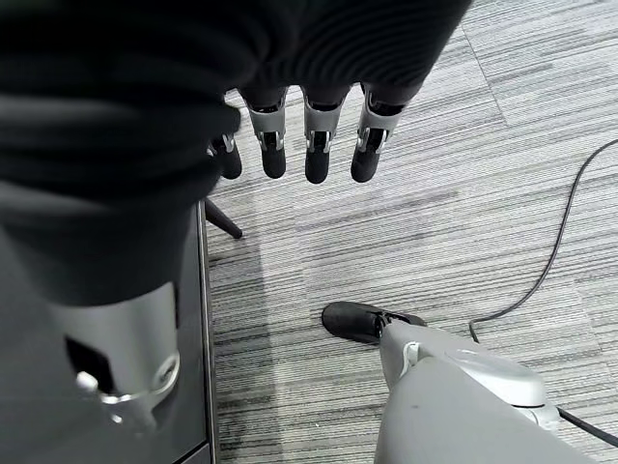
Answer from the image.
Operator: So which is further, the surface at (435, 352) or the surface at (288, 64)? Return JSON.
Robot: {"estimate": "surface at (435, 352)"}
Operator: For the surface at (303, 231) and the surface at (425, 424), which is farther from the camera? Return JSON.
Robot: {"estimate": "surface at (303, 231)"}
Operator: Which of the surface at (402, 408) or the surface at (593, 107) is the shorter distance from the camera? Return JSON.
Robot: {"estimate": "surface at (402, 408)"}
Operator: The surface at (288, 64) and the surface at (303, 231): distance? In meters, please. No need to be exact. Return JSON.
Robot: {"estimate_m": 0.56}
